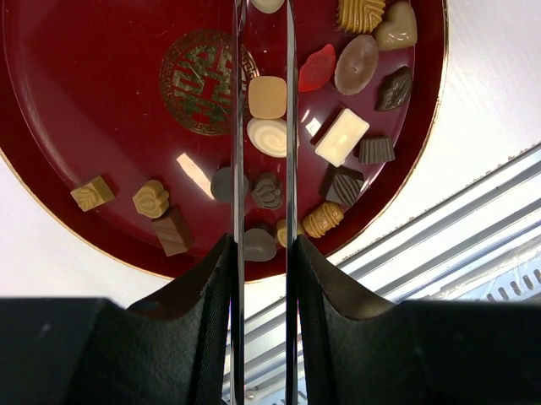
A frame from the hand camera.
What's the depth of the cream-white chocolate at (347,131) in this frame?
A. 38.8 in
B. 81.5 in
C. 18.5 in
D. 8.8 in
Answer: D
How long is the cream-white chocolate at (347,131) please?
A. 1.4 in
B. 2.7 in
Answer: A
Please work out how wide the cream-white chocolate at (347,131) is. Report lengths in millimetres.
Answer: 21 mm.
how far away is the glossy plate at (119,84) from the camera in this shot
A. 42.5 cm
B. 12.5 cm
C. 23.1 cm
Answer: C
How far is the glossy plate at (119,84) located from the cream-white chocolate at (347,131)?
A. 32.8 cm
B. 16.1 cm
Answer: B
